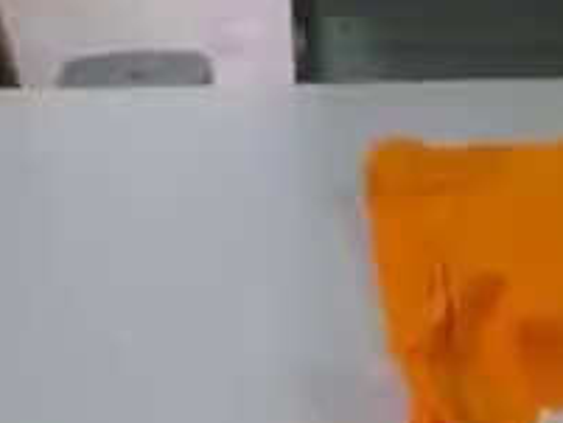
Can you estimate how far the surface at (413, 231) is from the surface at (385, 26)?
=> 1.271 m
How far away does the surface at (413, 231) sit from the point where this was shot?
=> 0.381 m
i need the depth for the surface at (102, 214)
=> 0.423 m
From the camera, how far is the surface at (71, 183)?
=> 0.456 m
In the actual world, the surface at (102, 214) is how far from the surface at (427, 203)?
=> 0.142 m
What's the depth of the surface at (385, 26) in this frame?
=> 1.605 m
